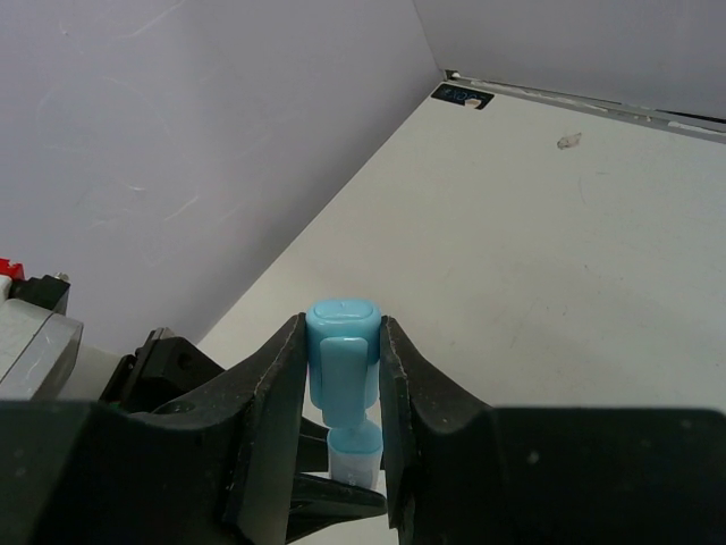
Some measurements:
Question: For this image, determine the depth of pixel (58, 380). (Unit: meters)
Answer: 0.143m.

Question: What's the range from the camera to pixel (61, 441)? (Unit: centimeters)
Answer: 3.3cm.

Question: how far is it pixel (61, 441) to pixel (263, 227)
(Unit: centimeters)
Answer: 69.9cm.

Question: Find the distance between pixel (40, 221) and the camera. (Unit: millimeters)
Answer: 514mm.

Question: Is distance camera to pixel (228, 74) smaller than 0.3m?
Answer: No.

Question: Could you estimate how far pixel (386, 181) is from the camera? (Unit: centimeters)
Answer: 67.7cm.

